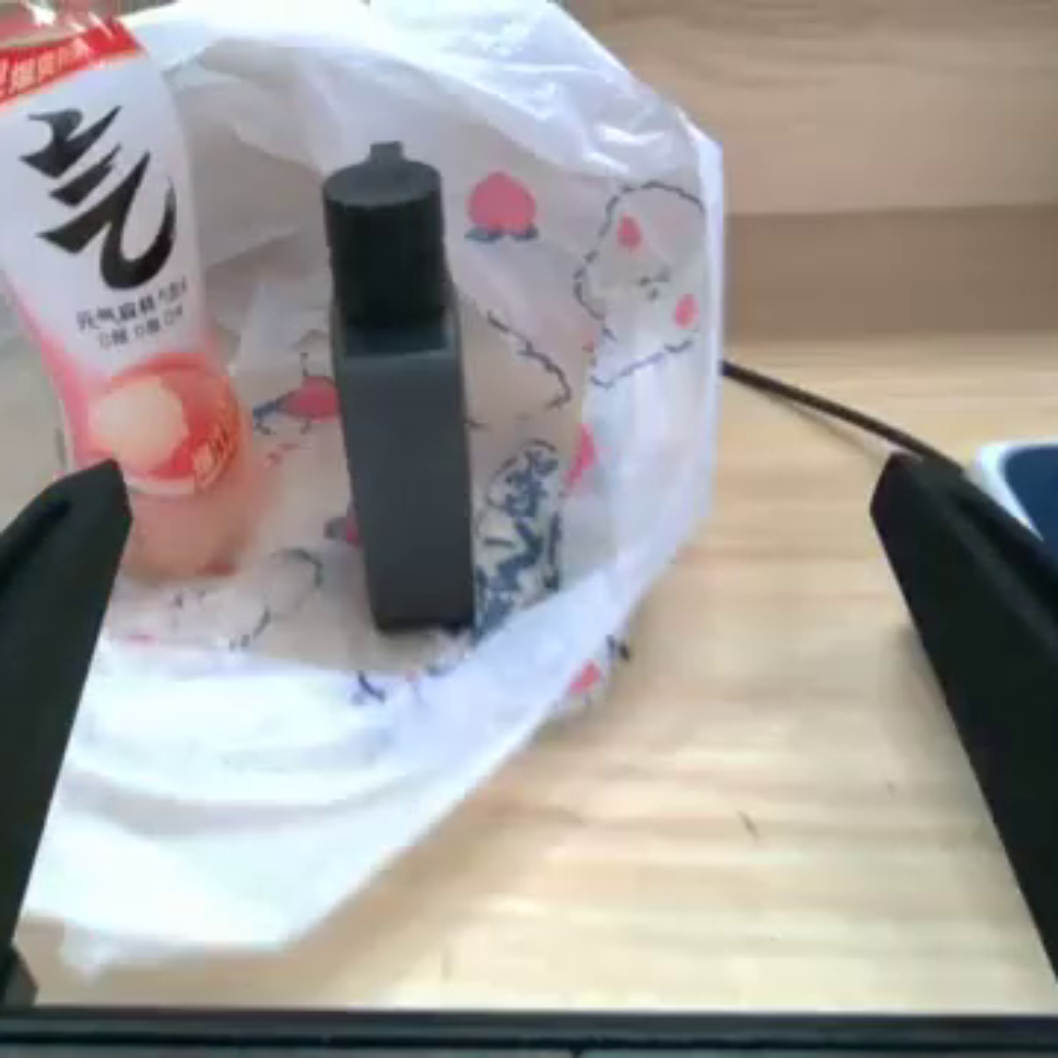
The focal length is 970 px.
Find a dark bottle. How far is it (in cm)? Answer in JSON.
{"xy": [392, 312], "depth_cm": 26.0}
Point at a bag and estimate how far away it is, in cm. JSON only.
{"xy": [286, 733], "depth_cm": 26.5}
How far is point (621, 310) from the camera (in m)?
0.314
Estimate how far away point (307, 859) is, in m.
0.230
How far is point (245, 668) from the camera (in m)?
0.295
